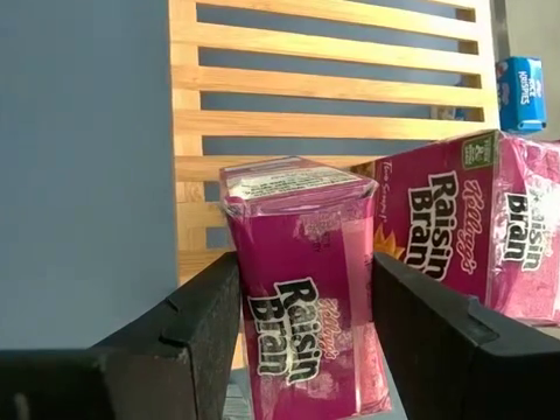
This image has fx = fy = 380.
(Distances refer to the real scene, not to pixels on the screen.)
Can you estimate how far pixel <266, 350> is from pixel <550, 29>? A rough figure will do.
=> 2.39 m
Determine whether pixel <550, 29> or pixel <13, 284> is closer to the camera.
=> Pixel <13, 284>
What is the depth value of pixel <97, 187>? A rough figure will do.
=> 0.35 m
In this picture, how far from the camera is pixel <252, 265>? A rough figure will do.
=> 0.10 m
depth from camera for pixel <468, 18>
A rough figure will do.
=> 0.30 m
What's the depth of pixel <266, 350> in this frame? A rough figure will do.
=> 0.10 m
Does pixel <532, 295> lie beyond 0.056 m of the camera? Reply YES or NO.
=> YES
